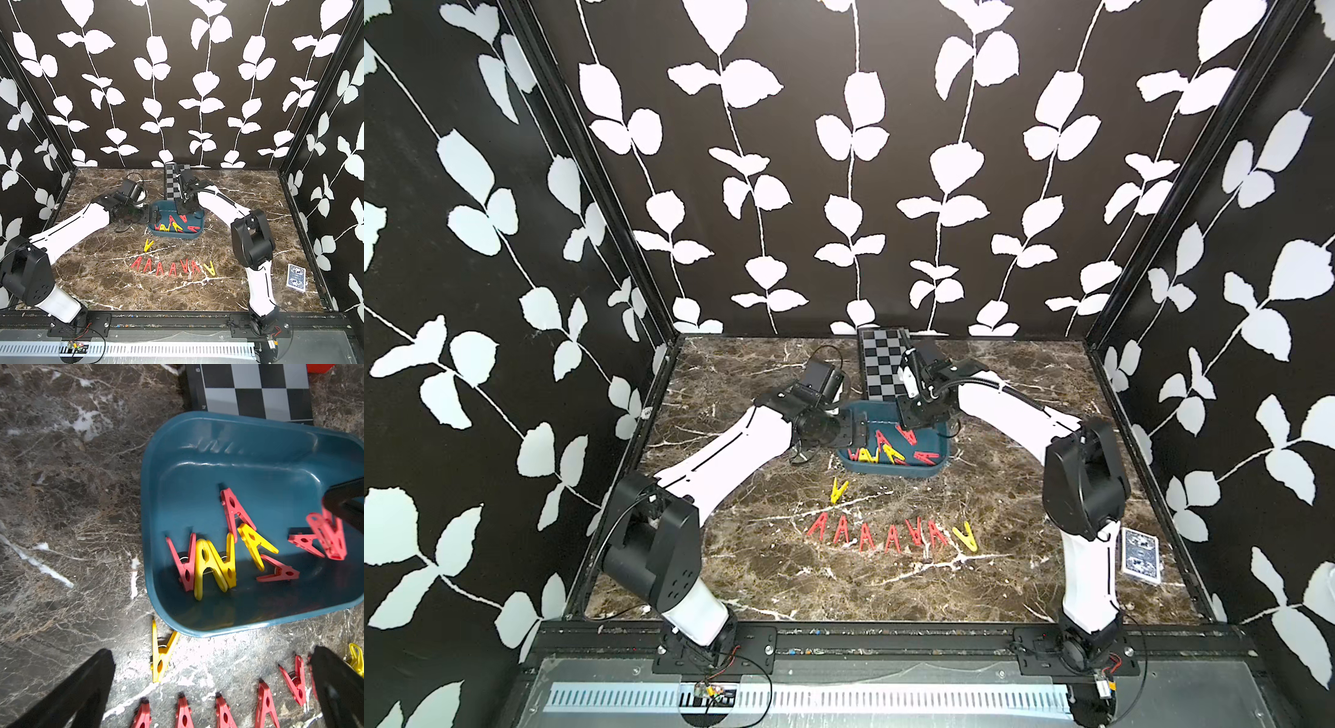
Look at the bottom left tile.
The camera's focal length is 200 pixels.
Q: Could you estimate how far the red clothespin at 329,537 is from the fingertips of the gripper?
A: 145 mm
